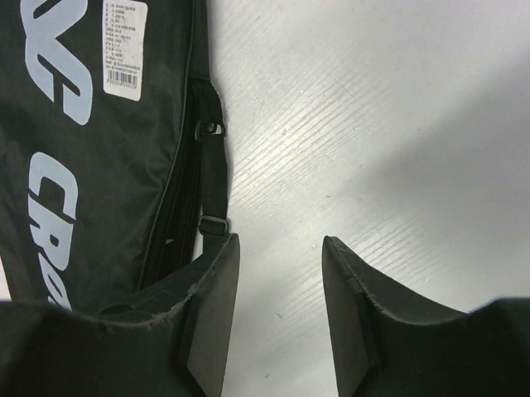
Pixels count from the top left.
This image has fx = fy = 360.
[INFO] fingertip approach offset of the plastic buckle at pixel (214,219): 0.08 meters
[INFO] the bag at pixel (90,101) offset from the fingertips along pointing direction: 0.13 meters
[INFO] lateral correction for the plastic buckle at pixel (214,219): left
[INFO] forward distance from the gripper tips along the approach axis to the white barcode label at pixel (124,54): 0.14 meters
